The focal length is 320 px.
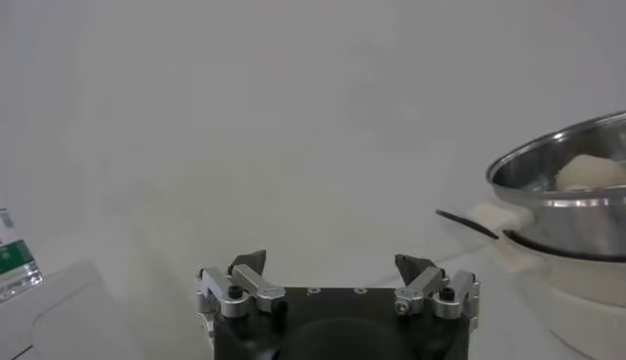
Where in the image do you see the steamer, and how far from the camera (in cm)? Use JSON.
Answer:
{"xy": [567, 197], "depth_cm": 31.0}

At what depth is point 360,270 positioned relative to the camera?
2.372 ft

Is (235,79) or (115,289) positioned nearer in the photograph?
(235,79)

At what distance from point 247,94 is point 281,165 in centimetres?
16.4

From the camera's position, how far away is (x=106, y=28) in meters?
0.675

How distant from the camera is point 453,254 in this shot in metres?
0.706

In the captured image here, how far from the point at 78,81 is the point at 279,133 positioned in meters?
0.458

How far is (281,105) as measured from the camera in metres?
0.671

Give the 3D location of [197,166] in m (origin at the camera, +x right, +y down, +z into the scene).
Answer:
(-0.260, -0.032, 0.710)

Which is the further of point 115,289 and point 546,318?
point 115,289

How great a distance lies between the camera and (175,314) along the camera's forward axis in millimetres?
781

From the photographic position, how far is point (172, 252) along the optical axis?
752 mm

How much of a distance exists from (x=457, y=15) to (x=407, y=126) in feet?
0.752

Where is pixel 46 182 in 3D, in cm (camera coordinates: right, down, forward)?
(-62.5, 0.2, 74.2)

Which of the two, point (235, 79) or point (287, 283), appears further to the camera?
point (287, 283)

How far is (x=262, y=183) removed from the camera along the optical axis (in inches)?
27.71

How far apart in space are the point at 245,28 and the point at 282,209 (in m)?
0.383

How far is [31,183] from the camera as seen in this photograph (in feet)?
2.448
